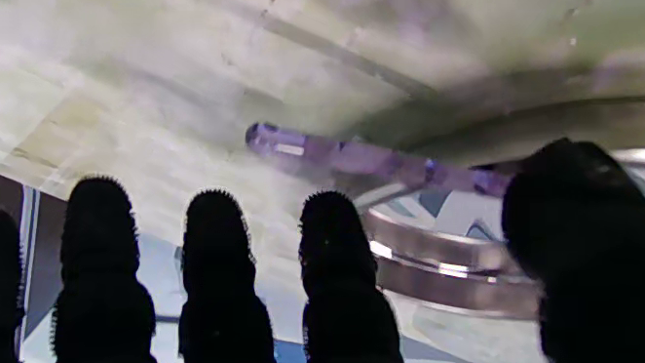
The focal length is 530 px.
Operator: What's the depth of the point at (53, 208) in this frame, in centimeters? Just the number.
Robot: 41
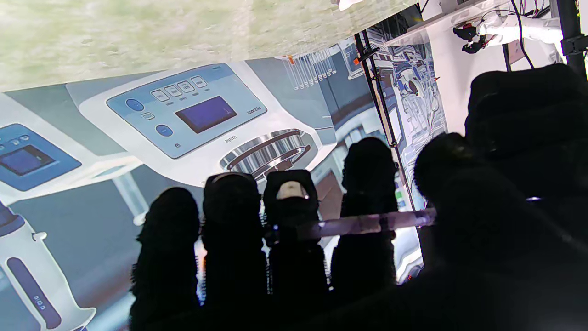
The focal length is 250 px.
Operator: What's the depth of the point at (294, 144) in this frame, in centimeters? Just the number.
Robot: 82
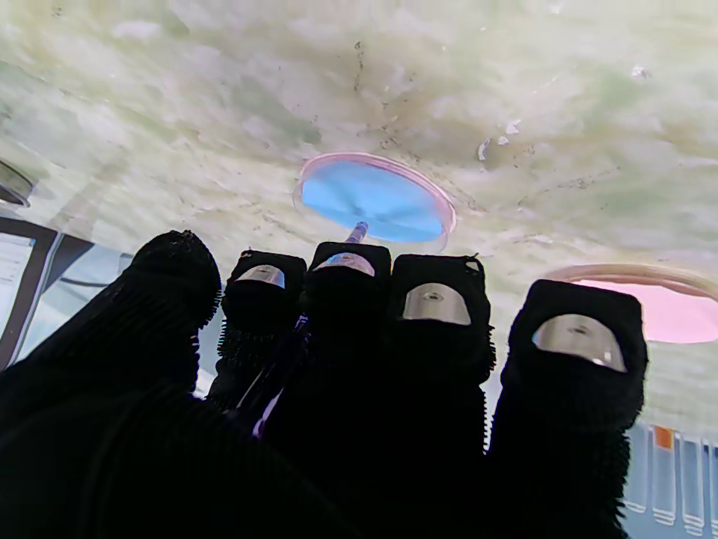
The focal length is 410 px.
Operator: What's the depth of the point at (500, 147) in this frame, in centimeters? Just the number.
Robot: 16
